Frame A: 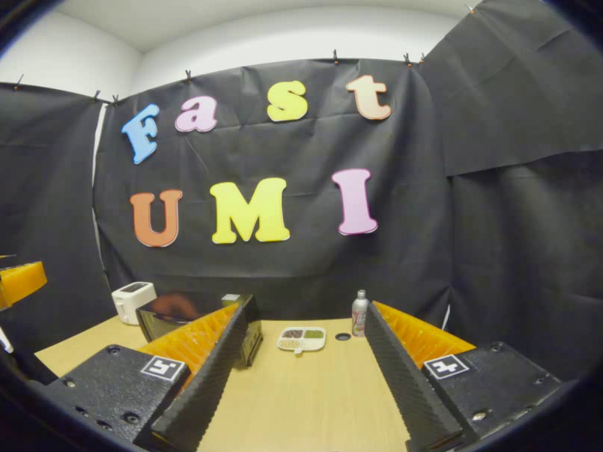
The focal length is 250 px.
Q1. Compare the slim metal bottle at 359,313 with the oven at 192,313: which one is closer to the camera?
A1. the oven

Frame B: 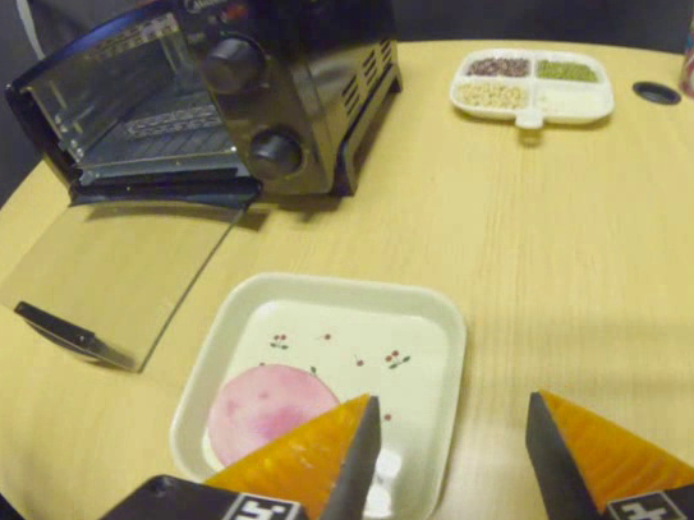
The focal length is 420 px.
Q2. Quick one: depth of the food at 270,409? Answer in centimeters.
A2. roughly 20.3 cm

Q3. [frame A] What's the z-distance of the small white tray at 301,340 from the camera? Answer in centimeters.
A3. roughly 72.2 cm

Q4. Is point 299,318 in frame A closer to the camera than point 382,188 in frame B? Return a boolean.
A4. false

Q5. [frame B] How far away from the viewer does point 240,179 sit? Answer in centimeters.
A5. roughly 30.6 cm

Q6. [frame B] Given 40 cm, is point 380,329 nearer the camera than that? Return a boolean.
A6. true

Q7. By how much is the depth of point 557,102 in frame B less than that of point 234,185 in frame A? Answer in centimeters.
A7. 72.1 cm

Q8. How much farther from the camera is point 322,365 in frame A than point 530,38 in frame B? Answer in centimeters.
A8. 10.5 cm

